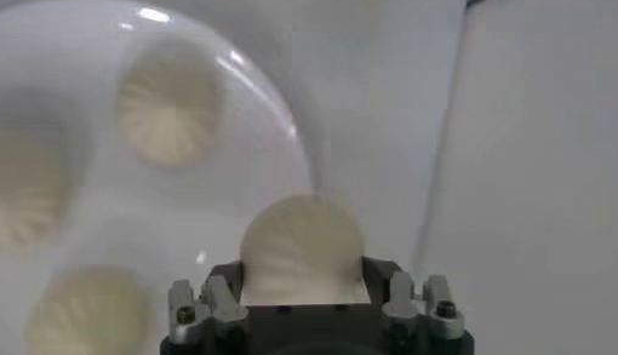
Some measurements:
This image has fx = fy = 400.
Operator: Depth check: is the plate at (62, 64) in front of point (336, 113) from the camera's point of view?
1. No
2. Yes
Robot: 2
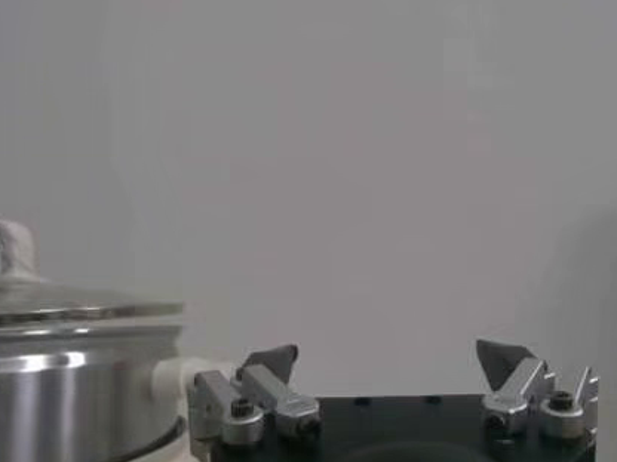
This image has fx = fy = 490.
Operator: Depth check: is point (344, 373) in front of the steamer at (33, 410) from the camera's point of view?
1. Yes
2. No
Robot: 2
